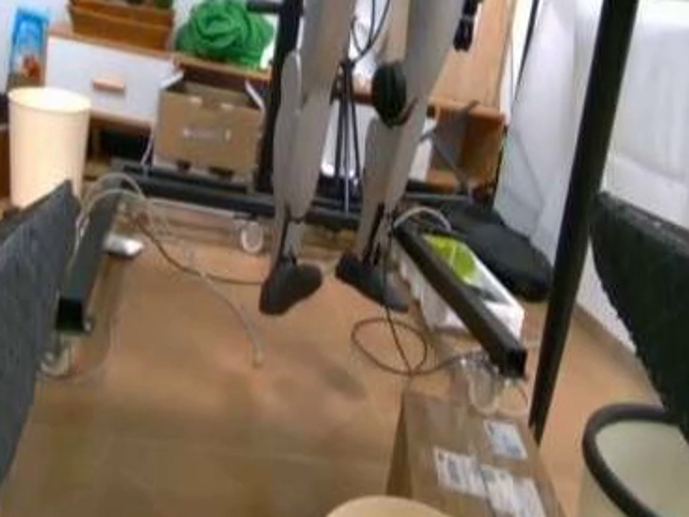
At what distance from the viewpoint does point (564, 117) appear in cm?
223.9

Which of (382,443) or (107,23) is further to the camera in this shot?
(107,23)

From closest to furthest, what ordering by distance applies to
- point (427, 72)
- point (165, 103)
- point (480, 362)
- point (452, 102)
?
point (427, 72)
point (480, 362)
point (165, 103)
point (452, 102)

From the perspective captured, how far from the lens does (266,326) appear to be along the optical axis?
1613 millimetres

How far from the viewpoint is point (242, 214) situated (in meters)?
1.99

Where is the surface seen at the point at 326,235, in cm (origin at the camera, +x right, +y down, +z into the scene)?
(-6.5, -6.5, 211.5)

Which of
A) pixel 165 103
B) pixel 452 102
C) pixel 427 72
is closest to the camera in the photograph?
pixel 427 72

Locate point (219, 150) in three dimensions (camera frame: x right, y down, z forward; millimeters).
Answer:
(-448, -293, 2133)

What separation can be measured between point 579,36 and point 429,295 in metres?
0.91

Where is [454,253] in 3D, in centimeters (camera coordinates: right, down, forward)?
(37.4, -1.8, 217.0)

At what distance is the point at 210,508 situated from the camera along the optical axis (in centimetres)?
103.7

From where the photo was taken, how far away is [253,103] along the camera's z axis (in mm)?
2177

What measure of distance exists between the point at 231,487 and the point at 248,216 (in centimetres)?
99.0

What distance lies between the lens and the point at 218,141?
2.12 m

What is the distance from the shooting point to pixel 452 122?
2676mm

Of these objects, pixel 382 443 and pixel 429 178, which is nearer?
pixel 382 443

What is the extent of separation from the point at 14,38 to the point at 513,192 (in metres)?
2.06

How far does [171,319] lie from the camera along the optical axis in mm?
1520

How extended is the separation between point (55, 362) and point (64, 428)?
0.440 ft

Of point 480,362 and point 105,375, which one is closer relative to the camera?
point 105,375

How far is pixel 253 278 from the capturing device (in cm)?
185.1

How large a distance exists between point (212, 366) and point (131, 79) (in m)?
1.16

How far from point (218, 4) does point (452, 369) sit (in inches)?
53.18
